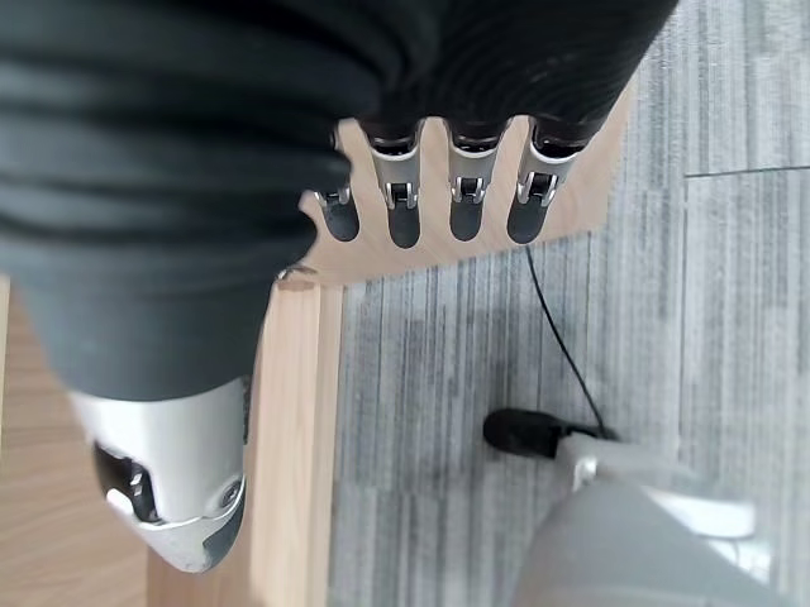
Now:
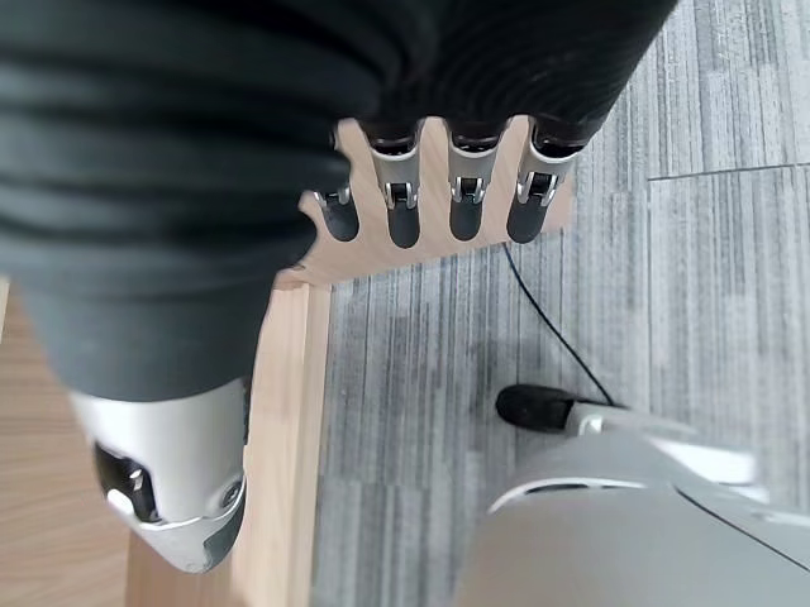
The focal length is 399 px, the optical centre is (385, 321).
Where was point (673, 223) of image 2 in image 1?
[712, 225]
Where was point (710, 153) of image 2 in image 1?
[755, 148]
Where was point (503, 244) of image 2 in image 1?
[524, 245]
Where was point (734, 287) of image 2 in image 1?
[775, 299]
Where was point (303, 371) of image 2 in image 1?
[315, 378]
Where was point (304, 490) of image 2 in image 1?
[319, 495]
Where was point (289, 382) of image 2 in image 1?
[301, 389]
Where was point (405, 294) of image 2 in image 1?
[421, 295]
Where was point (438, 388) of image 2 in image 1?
[455, 396]
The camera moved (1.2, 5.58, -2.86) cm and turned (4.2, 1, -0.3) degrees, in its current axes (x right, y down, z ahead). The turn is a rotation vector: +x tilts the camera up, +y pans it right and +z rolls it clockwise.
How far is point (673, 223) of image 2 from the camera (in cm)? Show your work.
In image 1: (712, 225)
Lens distortion: small
With the camera's turn undone = (712, 225) rotated by (-4.2, -1, 0.3) degrees = (696, 258)
Shift in y = 258 - 223 = 35 px
Pixels from centre = 258 - 321 = -63 px
Depth = (focal length * move down - pixels from centre * move ahead) / shift = (399 * 5.58 - (-63) * (-2.86)) / 35 = (2226.42 - 180.18) / 35 = 2046.24 / 35 = 58.5 cm
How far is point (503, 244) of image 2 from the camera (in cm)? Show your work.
In image 1: (524, 245)
Lens distortion: small
With the camera's turn undone = (524, 245) rotated by (-4.2, -1, 0.3) degrees = (515, 276)
Shift in y = 276 - 244 = 32 px
Pixels from centre = 276 - 321 = -45 px
Depth = (focal length * move down - pixels from centre * move ahead) / shift = (399 * 5.58 - (-45) * (-2.86)) / 32 = (2226.42 - 128.7) / 32 = 2097.72 / 32 = 65.6 cm
